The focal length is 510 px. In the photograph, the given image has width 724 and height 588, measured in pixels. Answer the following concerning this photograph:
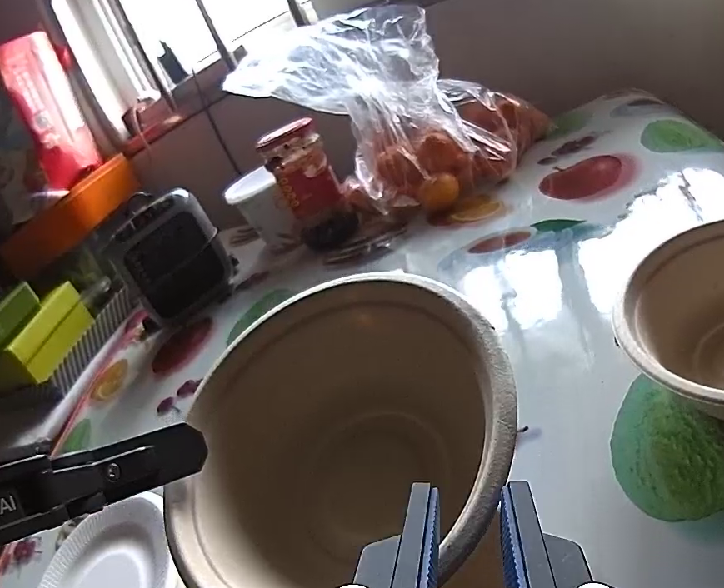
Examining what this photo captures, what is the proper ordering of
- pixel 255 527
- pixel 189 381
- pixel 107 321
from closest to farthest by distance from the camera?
pixel 255 527, pixel 189 381, pixel 107 321

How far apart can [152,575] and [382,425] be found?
7.70 inches

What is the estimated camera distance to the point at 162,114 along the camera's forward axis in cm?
84.6

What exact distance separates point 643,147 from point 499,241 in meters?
0.182

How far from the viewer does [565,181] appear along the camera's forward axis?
45.1 cm

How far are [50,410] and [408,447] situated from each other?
2.138 feet

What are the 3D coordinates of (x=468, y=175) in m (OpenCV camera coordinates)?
(0.100, -0.117, 0.484)

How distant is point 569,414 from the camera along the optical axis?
0.237 m

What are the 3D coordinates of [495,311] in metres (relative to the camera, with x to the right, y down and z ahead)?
(0.089, 0.011, 0.335)

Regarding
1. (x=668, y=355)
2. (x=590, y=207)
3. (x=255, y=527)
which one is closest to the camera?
(x=255, y=527)

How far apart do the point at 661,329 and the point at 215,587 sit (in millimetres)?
221

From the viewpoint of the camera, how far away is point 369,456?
0.192m

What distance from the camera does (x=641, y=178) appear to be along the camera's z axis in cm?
38.5

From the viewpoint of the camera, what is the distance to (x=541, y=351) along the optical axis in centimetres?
28.3

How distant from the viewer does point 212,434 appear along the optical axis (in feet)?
0.622

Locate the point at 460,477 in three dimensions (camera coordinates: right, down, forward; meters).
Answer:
(0.033, 0.062, 0.164)

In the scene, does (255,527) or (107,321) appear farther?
(107,321)

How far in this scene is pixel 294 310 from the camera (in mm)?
203

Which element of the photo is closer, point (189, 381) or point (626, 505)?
point (626, 505)

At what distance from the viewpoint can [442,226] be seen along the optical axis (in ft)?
1.571

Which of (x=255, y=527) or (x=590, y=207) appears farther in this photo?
(x=590, y=207)

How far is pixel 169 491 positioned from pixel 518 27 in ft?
2.234

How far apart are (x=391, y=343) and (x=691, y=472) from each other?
13.9cm
